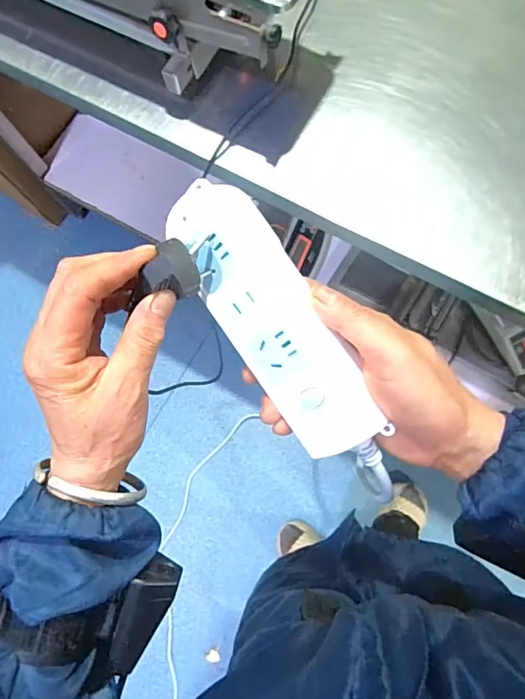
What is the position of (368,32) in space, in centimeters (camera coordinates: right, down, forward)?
(15.0, -45.0, 66.8)

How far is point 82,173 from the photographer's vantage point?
121.6 cm

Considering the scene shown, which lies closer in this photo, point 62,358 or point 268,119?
point 62,358

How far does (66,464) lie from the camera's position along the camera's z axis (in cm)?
25.2

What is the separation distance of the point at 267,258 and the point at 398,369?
0.093 metres

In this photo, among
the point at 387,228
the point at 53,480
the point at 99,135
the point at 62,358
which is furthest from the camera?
the point at 99,135

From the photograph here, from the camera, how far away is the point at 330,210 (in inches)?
24.96

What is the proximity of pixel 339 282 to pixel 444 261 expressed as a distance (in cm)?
48.2

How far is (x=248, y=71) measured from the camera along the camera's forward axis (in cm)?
67.7

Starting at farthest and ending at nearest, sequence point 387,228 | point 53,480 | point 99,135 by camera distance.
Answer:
point 99,135 → point 387,228 → point 53,480

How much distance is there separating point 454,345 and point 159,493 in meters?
0.807

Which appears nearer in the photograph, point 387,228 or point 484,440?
point 484,440

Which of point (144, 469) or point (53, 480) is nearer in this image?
point (53, 480)

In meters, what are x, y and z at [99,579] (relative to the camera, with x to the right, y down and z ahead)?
(-0.090, 0.127, 0.260)

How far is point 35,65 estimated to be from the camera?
692mm

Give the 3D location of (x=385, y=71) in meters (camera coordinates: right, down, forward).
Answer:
(0.170, -0.384, 0.649)

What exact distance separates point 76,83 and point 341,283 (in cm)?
64.9

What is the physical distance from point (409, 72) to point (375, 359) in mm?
575

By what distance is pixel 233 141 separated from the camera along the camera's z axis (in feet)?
2.100

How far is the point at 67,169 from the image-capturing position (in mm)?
1210

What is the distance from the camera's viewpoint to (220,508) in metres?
1.225

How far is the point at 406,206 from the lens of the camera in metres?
0.625

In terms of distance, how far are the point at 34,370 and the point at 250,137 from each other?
518mm
